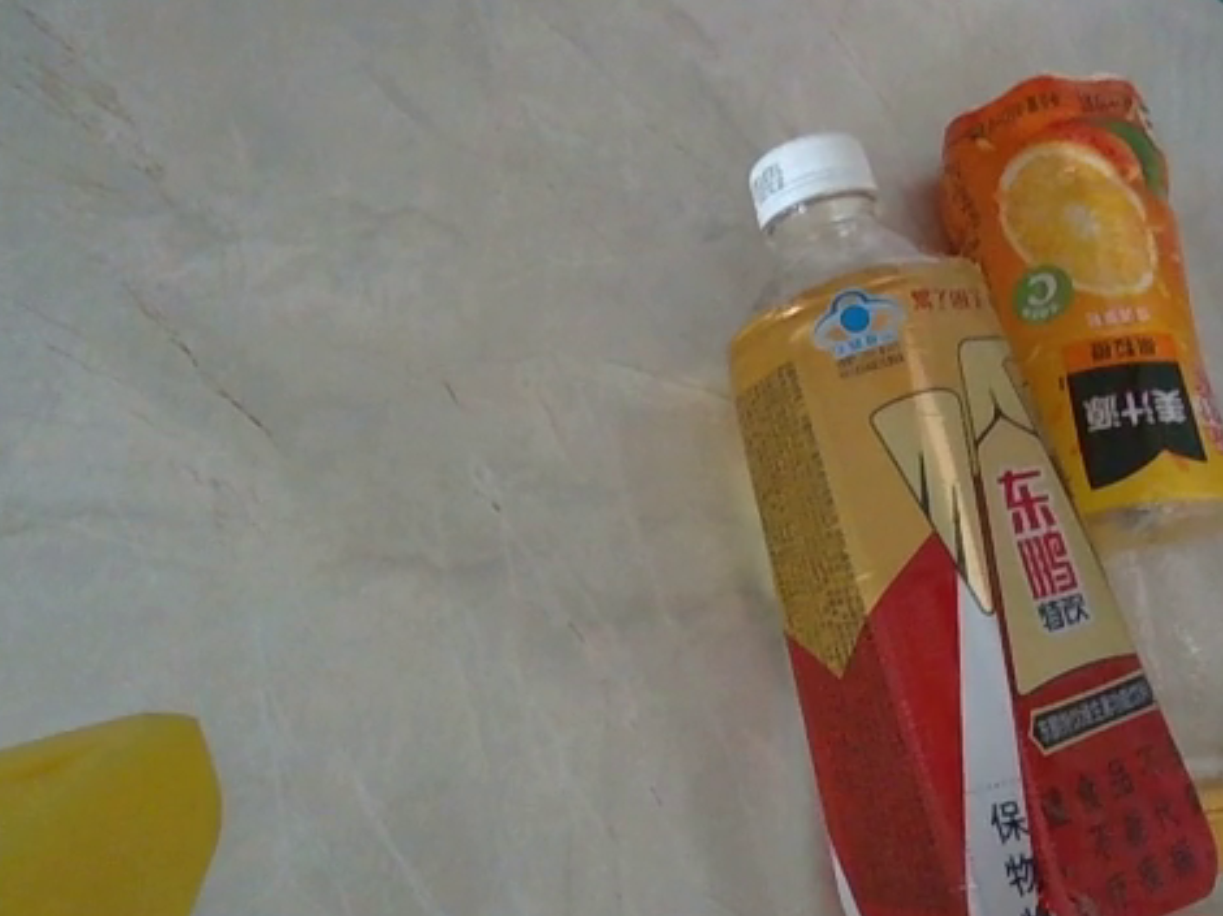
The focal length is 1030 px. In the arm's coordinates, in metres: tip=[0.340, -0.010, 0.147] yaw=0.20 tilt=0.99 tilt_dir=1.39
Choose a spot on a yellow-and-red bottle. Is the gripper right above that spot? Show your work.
Yellow-and-red bottle: pixel (966, 641)
Where the gripper would land: (394, 812)
Error right in the image ≈ 0.088 m
Error up in the image ≈ 0.030 m
Image right, in the arm's axes = (cos(yaw), sin(yaw)) = (cos(0.20), sin(0.20)) = (0.980, 0.199)
Image up, in the arm's axes = (-sin(yaw), cos(yaw)) = (-0.199, 0.980)
Move = error right * image right + error up * image up = 0.088 * (0.980, 0.199) + 0.030 * (-0.199, 0.980) = (0.080, 0.047) m
Goal = tip + move = (0.340, -0.010) + (0.080, 0.047) = (0.420, 0.037) m
Length of the move = sqrt(0.080^2 + 0.047^2) = 0.093 m
Lined up (within 0.02 m)? 0.093 >= 0.02, so no
